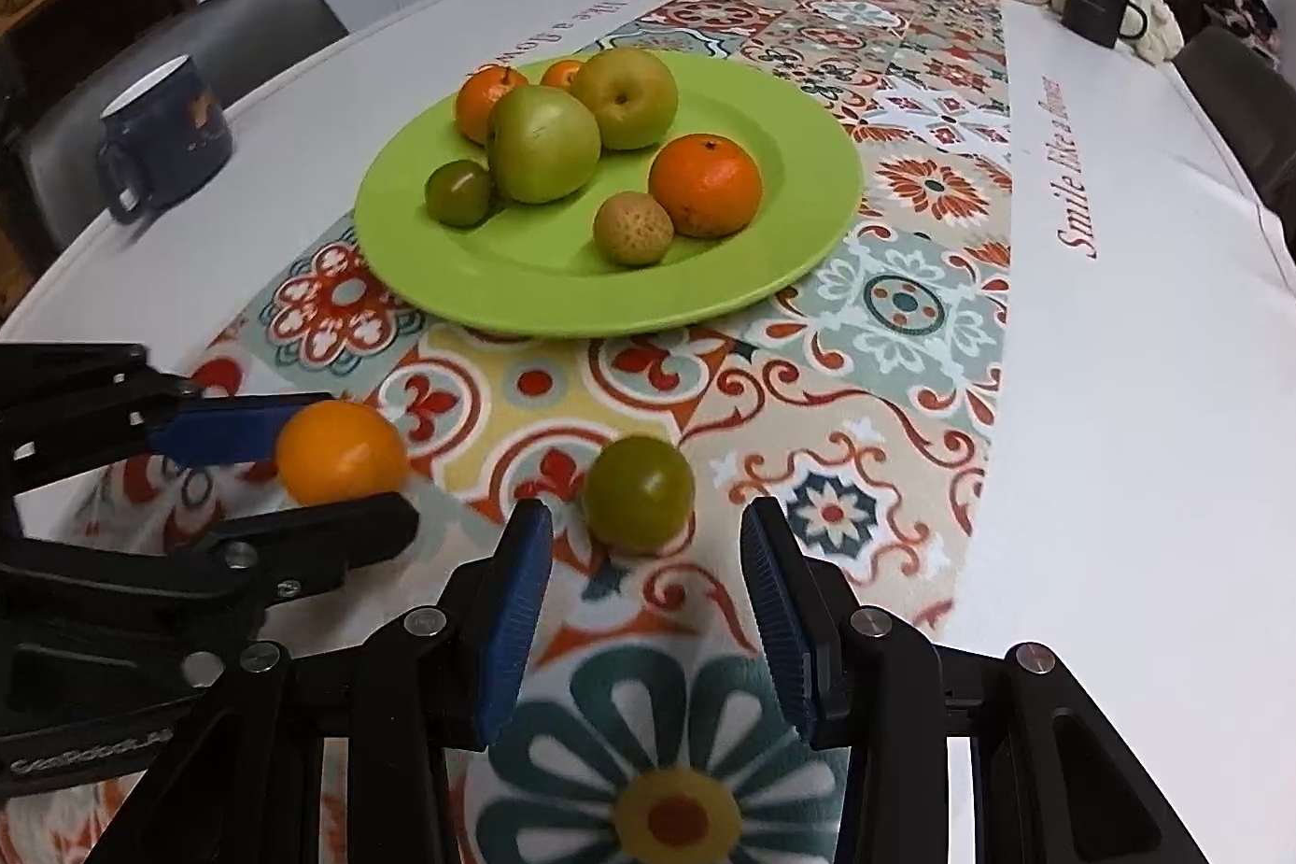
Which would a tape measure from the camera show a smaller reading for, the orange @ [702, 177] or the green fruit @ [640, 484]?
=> the green fruit
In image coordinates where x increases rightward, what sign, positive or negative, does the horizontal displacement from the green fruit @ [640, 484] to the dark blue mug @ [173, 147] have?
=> negative
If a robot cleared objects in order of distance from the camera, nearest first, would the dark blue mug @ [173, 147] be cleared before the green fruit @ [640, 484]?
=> no
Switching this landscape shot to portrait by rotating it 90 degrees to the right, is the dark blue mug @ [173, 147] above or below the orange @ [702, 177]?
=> above
